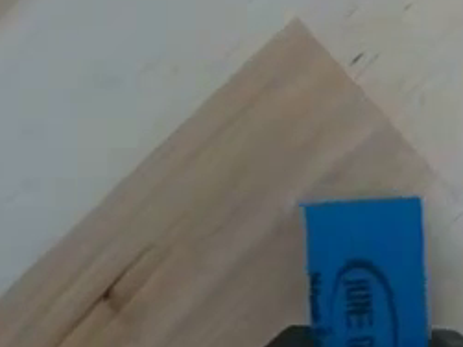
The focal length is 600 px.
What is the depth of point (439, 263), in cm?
9.7
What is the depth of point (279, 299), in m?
0.10
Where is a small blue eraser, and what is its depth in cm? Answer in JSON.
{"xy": [368, 327], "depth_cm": 8.9}
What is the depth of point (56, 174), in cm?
9.4
